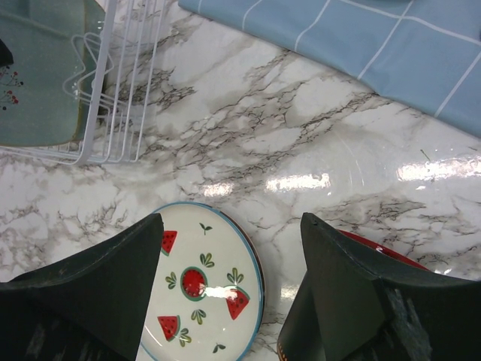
The rack seen at <122, 50> remains still. In the picture, must the plate seen at <206, 306> travel down or up to get to it?
up

In the camera image, which side of the plate seen at <206, 306> is the hand on: right or left?
right

The plate seen at <206, 306> is the target. Which way does the rack seen at <122, 50> have to move in the image to reach it, right or left?
right

